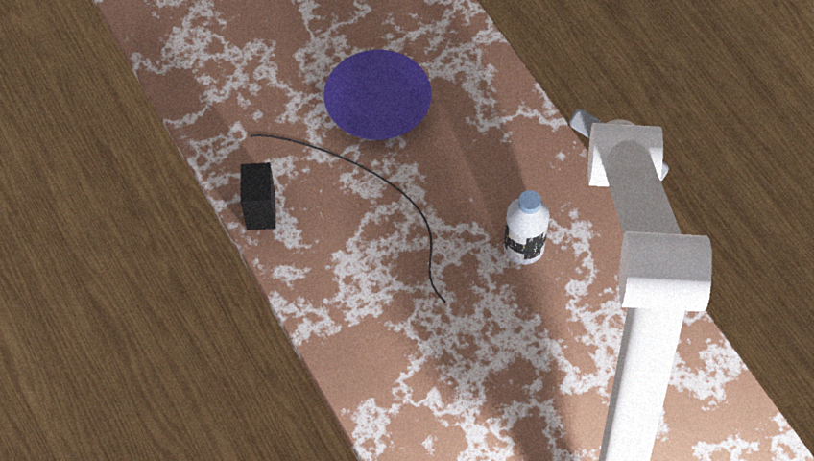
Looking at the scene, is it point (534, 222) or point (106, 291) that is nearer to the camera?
point (534, 222)

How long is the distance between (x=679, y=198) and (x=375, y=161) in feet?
3.658

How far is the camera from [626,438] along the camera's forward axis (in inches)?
61.17

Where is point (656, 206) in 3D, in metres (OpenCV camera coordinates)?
(0.253, -0.025, 1.467)

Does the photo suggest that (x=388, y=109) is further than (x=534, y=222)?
Yes

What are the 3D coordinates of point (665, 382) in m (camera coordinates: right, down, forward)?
(0.267, 0.157, 1.493)

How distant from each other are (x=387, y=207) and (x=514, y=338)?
10.79 inches

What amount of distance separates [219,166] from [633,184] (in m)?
0.808

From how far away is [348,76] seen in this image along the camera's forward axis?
2.206 metres

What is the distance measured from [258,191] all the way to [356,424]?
0.355 m

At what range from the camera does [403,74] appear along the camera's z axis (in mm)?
2208

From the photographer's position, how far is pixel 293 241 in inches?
82.07

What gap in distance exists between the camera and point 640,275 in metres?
1.354

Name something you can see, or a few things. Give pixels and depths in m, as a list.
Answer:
- box (257, 196): 2.025 m
- plate (377, 94): 2.198 m

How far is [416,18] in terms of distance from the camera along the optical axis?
7.446ft

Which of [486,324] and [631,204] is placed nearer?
[631,204]

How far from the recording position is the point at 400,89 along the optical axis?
2.202m

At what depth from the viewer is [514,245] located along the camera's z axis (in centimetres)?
202.2
